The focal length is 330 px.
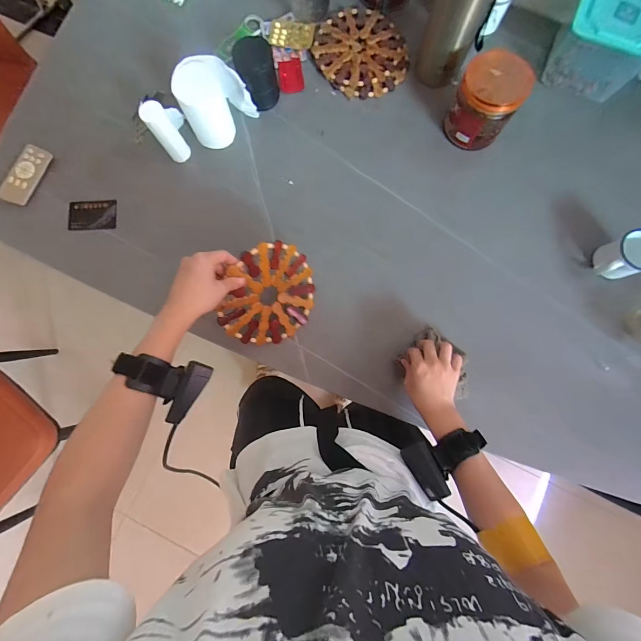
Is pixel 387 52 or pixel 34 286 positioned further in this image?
pixel 34 286

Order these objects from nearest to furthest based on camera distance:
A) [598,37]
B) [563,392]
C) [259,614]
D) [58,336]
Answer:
[259,614]
[598,37]
[563,392]
[58,336]

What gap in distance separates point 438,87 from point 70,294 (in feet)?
4.481

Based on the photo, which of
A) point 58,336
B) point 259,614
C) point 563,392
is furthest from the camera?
point 58,336

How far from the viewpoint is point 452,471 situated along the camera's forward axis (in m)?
0.407

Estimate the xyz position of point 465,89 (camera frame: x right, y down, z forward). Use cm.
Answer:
(21.5, -34.2, 48.4)

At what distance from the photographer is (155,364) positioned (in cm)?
33.6

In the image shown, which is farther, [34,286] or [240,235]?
[34,286]

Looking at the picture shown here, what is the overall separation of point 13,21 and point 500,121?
1872 mm

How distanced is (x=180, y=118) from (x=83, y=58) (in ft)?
0.690

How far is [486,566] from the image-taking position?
0.724ft

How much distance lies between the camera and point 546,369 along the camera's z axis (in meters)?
0.649

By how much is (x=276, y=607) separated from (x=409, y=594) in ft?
0.264

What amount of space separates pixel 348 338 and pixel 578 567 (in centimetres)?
182.9

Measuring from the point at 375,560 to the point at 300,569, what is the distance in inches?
1.98

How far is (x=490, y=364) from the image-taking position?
2.460 ft

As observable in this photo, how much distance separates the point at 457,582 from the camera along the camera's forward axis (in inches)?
7.97

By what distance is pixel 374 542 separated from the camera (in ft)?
0.744

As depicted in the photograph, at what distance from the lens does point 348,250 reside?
539mm

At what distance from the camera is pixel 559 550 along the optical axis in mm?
1561

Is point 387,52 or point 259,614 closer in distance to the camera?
point 259,614

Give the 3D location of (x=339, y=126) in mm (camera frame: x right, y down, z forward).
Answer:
(33, -346, 582)

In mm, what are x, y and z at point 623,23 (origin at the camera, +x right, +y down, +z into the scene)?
(455, -446, 490)
